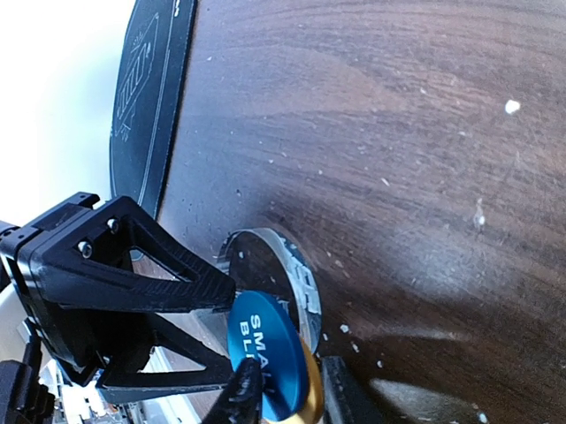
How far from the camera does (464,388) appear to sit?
0.190 feet

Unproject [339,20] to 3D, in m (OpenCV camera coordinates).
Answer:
(0.017, -0.062, 0.084)

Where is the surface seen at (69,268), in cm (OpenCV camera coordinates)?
(-8.0, 2.1, 8.8)

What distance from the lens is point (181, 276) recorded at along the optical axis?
4.86 inches

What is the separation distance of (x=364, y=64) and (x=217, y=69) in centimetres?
10.0

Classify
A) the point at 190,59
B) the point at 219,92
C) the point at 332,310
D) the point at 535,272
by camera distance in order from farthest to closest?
the point at 190,59, the point at 219,92, the point at 332,310, the point at 535,272

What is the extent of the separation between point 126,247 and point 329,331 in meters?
0.100

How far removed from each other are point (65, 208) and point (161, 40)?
0.663 ft

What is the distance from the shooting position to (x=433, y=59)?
63mm

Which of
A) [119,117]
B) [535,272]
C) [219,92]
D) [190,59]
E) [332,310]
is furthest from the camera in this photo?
[119,117]

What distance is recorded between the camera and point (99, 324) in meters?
0.143

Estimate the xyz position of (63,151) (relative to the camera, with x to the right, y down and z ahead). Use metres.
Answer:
(-0.502, -0.130, 0.536)

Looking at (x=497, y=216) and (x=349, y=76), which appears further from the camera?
(x=349, y=76)

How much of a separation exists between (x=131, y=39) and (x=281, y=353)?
0.519 meters

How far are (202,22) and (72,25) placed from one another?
0.546 meters

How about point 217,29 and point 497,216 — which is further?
point 217,29

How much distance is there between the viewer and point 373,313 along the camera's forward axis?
8.1 cm

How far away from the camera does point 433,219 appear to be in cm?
6.7

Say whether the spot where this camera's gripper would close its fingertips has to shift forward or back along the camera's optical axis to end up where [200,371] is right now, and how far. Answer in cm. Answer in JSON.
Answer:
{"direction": "forward", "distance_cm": 4.4}

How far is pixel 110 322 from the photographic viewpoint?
0.152 m

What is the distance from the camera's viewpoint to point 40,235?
3.88 inches

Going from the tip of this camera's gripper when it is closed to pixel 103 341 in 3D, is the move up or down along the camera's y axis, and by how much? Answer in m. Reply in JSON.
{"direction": "down", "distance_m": 0.022}

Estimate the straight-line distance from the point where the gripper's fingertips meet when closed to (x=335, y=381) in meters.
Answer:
0.022

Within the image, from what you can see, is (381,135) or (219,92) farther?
(219,92)

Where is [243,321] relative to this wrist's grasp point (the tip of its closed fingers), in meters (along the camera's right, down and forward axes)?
(-0.017, -0.015, 0.010)

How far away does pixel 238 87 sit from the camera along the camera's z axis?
13.3 centimetres

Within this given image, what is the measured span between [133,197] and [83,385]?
237mm
